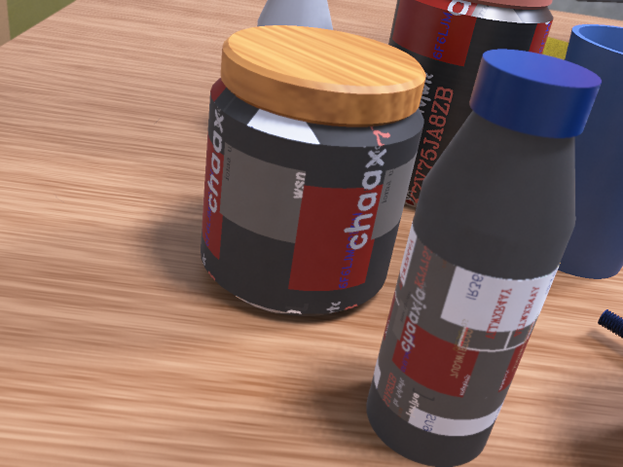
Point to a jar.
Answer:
[308,166]

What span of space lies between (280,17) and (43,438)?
0.241 metres

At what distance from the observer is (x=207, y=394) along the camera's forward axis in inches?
8.84

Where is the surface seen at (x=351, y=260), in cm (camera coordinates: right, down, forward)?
(1.6, 1.0, 25.3)

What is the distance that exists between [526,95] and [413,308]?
69 mm

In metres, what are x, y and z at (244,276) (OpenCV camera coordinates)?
(-0.027, 0.017, 0.258)

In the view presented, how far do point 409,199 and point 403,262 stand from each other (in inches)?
6.60

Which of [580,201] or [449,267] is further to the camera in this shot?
[580,201]

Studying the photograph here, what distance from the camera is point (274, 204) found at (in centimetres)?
23.7

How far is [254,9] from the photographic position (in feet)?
2.403

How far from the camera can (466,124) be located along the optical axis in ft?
0.572

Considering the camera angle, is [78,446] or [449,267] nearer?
[449,267]

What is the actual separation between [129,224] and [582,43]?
0.733ft

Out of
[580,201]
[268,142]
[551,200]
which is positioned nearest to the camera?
[551,200]

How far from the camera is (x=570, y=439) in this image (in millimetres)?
231

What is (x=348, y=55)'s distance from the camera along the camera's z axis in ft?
0.818

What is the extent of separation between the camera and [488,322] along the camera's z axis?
180 millimetres

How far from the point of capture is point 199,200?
340mm
